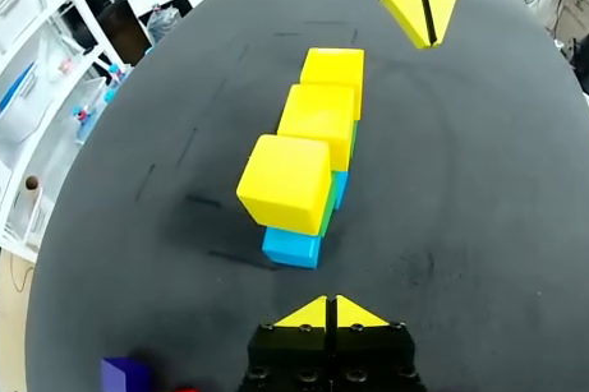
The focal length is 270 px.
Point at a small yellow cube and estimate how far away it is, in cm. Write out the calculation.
Position in the image: (320, 111)
Endpoints: (280, 123), (352, 129)
Span in the image = sqrt((352 - 280)^2 + (129 - 123)^2) = 72 px
True span ≈ 3.1 cm
Distance = focal length * true span / span in the image = 270 * 3.1 / 72 = 11.6 cm
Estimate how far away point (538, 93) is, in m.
0.233
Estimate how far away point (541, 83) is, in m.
0.241
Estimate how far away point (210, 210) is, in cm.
19.5
